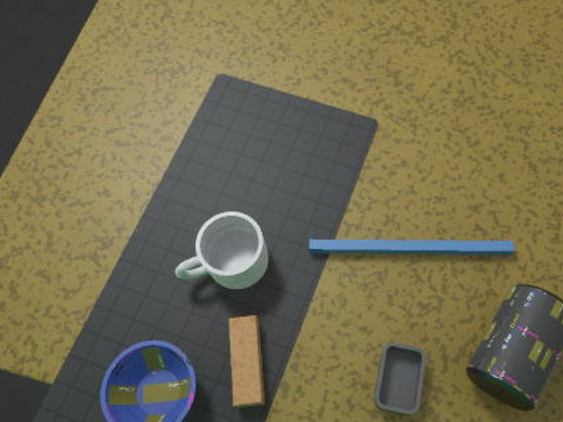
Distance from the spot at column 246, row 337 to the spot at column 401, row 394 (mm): 176
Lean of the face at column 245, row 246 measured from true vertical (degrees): 90
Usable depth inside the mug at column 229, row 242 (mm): 52
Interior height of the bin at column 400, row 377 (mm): 21
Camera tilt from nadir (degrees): 23
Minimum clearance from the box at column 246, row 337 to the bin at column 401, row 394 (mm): 117
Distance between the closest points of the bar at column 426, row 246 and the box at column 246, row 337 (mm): 98
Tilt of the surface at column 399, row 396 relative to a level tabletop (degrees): 0
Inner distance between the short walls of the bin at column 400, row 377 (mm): 60
